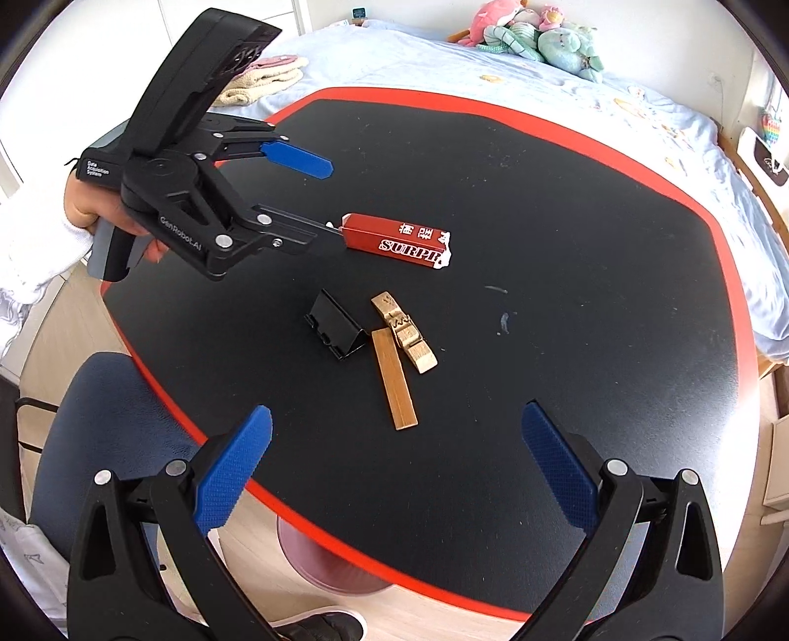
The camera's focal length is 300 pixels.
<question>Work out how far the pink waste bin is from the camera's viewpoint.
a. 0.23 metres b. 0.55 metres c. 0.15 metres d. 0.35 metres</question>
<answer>d</answer>
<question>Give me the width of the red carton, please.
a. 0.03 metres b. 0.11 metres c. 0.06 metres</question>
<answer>a</answer>
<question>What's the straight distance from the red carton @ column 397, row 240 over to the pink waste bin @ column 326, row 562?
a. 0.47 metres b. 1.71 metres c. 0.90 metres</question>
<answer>a</answer>
